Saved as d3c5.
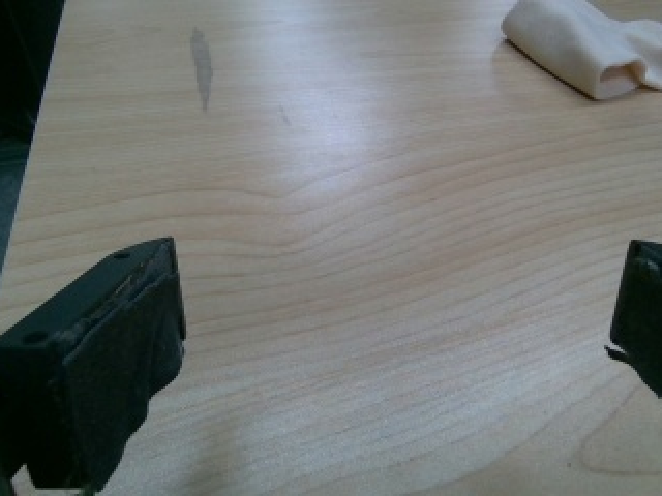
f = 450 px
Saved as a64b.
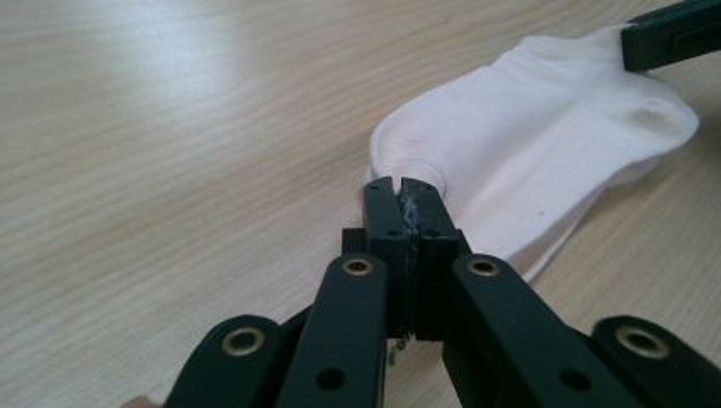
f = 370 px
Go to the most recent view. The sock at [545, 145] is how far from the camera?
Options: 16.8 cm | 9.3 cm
16.8 cm
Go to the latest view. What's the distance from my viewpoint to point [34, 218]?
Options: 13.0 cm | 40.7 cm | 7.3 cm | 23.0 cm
13.0 cm
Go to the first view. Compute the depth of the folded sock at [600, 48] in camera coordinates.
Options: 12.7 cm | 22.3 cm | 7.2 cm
22.3 cm
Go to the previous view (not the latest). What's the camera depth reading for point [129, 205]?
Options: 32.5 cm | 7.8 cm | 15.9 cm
15.9 cm
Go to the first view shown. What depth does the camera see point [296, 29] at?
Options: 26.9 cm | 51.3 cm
26.9 cm
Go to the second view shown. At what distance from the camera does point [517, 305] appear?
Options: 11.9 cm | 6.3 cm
6.3 cm
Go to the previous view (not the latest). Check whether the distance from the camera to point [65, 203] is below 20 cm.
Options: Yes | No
Yes
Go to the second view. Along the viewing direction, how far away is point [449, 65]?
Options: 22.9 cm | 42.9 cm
22.9 cm
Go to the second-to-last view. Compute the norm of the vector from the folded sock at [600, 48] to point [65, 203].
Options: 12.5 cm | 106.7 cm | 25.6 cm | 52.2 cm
25.6 cm
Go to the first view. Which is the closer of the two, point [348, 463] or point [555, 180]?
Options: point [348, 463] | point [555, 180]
point [348, 463]
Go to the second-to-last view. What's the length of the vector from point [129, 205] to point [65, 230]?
2.1 cm
